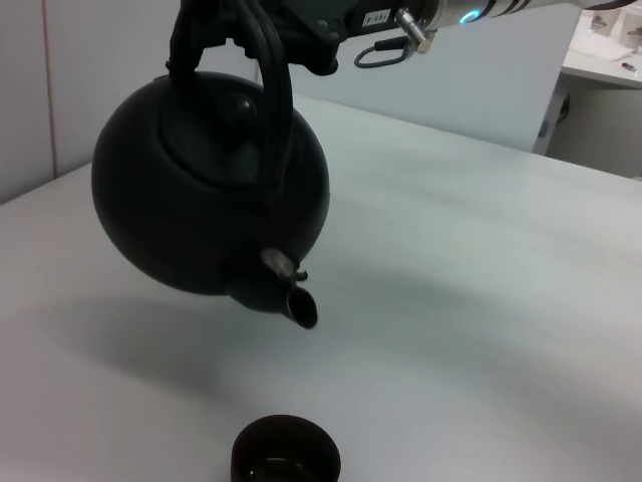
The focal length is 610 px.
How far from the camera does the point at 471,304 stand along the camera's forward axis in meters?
0.462

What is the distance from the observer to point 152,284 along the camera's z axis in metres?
0.427

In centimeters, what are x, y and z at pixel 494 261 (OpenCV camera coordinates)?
(15.4, 1.5, 52.4)

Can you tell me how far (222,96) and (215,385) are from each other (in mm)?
163

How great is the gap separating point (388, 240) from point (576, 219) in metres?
0.221

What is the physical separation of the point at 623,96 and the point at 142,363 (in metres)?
1.636

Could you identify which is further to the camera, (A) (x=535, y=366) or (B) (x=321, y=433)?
(A) (x=535, y=366)

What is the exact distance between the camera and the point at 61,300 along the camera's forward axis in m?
0.398

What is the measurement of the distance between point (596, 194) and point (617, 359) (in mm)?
311

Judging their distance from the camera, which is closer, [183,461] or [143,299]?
[183,461]

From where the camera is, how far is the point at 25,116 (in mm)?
487

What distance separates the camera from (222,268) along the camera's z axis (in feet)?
0.936

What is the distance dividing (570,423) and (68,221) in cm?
38.4

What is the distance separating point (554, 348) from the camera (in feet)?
1.407

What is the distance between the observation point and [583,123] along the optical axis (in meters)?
1.686

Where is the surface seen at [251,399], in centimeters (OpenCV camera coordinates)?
(-3.6, 8.8, 34.8)

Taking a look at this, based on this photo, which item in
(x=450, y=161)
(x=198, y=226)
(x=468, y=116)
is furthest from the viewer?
(x=468, y=116)

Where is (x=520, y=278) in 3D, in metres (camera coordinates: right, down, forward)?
(0.169, 0.029, 0.505)

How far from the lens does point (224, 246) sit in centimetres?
28.2

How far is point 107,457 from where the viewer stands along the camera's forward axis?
0.302 metres

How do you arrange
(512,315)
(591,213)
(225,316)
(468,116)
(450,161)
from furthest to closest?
(468,116) → (450,161) → (591,213) → (512,315) → (225,316)

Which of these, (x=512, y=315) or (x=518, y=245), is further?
(x=518, y=245)

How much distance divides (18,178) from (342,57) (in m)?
0.462
